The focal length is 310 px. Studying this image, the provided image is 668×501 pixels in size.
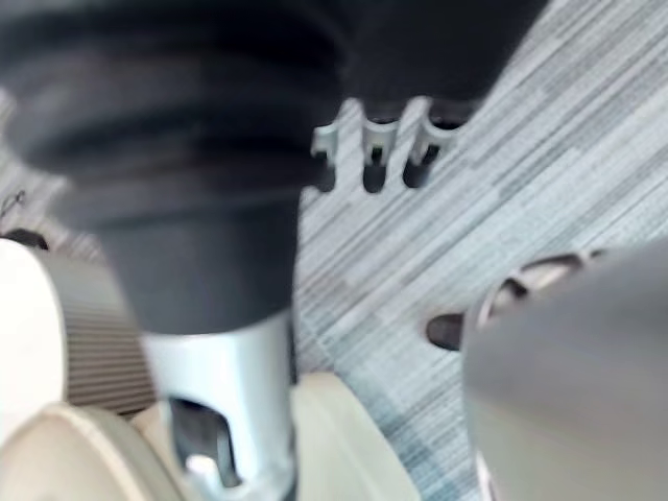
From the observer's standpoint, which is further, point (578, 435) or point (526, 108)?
point (526, 108)

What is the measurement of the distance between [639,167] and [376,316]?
0.46 m

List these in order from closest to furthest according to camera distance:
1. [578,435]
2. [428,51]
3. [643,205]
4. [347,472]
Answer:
[428,51], [578,435], [347,472], [643,205]

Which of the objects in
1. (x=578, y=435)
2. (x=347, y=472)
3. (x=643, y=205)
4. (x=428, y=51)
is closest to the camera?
(x=428, y=51)

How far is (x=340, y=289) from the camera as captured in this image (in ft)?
1.93

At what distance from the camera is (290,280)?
0.07 meters

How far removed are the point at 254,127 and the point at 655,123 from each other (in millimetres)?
686

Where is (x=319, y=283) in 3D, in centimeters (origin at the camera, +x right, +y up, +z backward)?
(-1.1, -4.1, -60.6)

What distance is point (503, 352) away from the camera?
19.4cm

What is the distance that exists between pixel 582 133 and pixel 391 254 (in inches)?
13.90

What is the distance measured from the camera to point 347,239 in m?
0.60

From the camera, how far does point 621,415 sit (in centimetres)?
13.0

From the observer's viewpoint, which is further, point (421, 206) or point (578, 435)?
point (421, 206)

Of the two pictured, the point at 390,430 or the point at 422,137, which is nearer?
the point at 422,137

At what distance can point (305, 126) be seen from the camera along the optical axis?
59 millimetres

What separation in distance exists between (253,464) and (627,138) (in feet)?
2.20

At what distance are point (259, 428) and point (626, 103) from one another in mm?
697

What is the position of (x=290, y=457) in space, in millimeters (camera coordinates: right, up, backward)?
(-8, -47, -75)

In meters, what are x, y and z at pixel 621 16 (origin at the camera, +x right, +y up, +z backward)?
(0.491, 0.408, -0.497)

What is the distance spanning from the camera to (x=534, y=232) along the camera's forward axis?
0.49 metres

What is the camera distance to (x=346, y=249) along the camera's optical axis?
0.60m

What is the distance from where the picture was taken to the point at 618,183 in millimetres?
469

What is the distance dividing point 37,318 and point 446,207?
72.6cm
